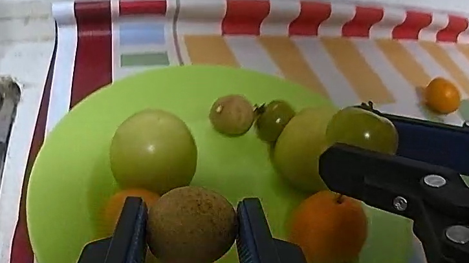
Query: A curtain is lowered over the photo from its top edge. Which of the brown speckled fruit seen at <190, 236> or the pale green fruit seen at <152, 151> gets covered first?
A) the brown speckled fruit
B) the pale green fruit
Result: B
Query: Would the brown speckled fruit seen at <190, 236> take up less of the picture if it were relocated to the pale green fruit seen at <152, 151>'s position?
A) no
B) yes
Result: B
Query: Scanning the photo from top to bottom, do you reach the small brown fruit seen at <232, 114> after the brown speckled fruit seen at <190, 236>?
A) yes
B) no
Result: B
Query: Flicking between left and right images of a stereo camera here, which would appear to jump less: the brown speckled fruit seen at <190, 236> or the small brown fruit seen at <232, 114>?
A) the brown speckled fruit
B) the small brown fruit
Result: B
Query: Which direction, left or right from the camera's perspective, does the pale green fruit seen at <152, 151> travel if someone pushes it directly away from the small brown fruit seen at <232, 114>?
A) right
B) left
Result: B
